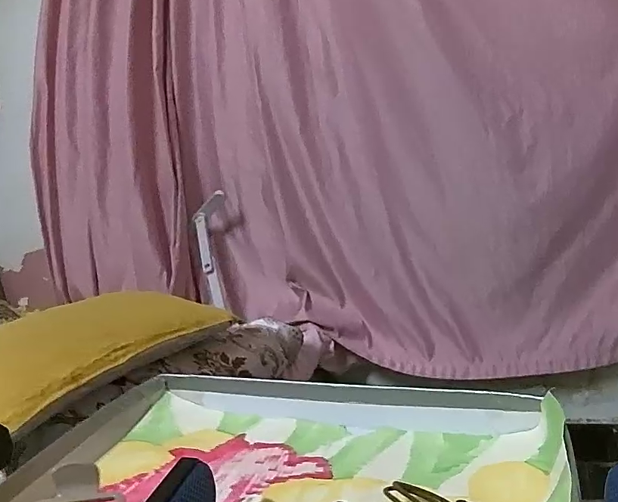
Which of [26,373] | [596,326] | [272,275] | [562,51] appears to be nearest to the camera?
[26,373]

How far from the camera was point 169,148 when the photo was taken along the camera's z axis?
1453mm

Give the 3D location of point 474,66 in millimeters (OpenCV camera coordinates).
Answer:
(385, -474, 1047)

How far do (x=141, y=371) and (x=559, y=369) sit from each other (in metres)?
1.034

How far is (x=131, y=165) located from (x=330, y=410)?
141.6cm

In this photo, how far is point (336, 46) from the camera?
120.9cm

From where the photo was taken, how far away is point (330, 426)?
0.345m

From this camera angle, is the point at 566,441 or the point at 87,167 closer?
the point at 566,441

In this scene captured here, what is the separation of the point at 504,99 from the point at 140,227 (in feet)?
4.065

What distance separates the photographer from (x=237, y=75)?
53.45 inches

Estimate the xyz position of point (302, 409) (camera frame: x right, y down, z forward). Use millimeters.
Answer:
(-8, 127, 363)

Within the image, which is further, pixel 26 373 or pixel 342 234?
pixel 342 234

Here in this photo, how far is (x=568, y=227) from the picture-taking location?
3.407 feet

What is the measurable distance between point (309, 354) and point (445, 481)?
36.62 inches

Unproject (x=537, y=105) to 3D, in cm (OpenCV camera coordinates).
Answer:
(53.3, -37.8, 100.4)

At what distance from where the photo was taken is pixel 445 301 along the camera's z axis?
4.037ft

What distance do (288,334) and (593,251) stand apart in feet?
2.625

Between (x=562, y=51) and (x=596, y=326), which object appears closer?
(x=562, y=51)

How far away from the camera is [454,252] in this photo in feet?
3.879

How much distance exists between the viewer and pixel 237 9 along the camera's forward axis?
1315 mm

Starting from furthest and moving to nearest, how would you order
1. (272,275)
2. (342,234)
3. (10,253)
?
1. (10,253)
2. (272,275)
3. (342,234)

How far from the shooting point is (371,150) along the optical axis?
1234 millimetres

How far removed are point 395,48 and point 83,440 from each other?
111.7 cm
